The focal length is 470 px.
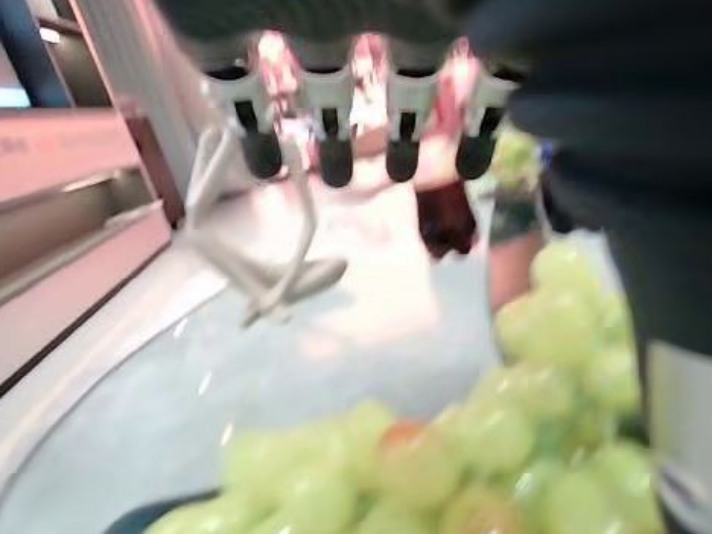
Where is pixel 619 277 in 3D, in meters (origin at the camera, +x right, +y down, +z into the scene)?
(0.035, 0.001, 0.062)

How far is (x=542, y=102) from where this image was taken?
0.056 m

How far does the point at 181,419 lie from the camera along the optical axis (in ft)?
0.946

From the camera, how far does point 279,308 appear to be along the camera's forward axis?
0.377 meters

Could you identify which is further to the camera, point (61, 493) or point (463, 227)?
point (463, 227)

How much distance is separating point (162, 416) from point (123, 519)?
8.5 cm

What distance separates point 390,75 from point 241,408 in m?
0.218

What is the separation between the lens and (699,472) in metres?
0.060

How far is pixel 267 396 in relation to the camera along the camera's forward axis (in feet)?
0.941

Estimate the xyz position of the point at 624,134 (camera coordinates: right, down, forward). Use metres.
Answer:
(0.027, -0.013, 0.048)

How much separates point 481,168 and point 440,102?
0.208 meters

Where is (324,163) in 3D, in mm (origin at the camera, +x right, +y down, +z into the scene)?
(-11, -37, 173)

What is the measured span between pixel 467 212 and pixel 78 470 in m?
0.319

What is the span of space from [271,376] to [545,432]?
0.219 meters

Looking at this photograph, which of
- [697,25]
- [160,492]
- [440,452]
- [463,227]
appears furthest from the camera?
[463,227]

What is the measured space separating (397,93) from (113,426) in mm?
274

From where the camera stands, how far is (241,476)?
5.34 inches

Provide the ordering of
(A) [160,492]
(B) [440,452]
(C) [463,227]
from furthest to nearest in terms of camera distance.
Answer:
(C) [463,227]
(A) [160,492]
(B) [440,452]

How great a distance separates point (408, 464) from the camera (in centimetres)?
10.2

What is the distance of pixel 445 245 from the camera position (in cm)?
39.2

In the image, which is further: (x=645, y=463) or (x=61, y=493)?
(x=61, y=493)

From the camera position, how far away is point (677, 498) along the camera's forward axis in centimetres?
6.4

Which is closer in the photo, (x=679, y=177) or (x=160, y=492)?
(x=679, y=177)
